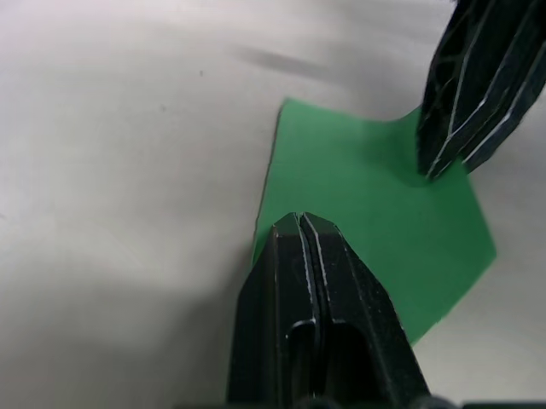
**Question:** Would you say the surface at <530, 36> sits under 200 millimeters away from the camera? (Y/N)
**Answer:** Y

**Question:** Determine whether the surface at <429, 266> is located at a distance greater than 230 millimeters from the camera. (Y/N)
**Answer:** N

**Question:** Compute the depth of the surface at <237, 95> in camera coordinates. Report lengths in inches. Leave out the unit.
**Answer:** 5.7

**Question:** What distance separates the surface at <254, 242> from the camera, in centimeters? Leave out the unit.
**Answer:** 10.3

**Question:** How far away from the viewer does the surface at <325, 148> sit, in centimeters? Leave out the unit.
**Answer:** 13.0

